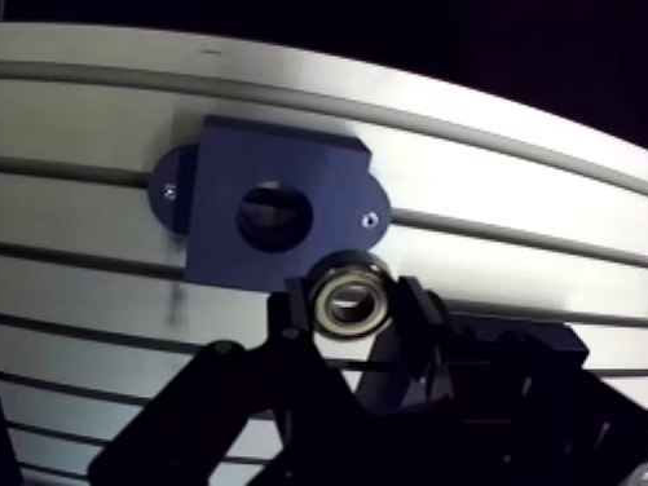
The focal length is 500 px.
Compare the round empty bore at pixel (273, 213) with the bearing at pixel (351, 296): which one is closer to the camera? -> bearing
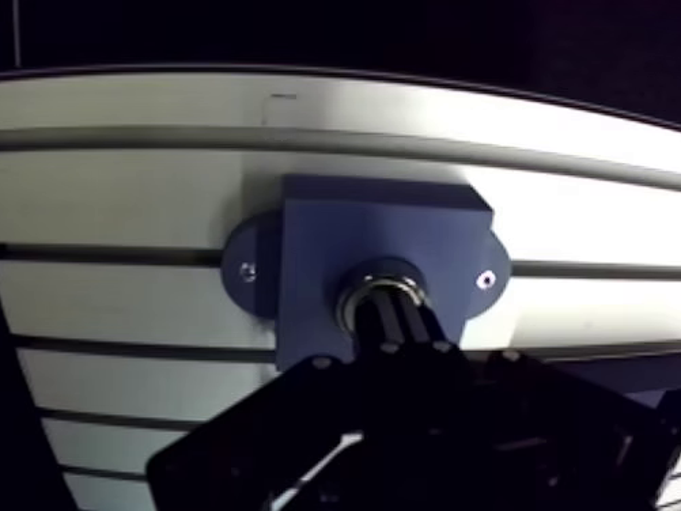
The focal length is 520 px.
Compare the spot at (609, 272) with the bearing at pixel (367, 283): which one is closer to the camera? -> bearing at pixel (367, 283)
